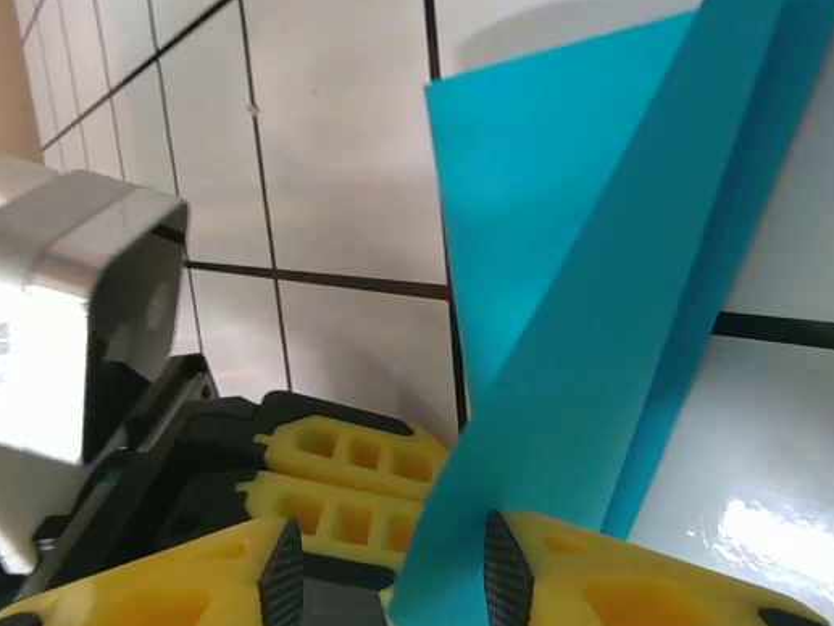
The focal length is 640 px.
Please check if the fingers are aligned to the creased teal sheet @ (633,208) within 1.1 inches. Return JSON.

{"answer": false}

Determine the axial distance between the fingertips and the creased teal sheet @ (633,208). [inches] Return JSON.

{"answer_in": 0.5}

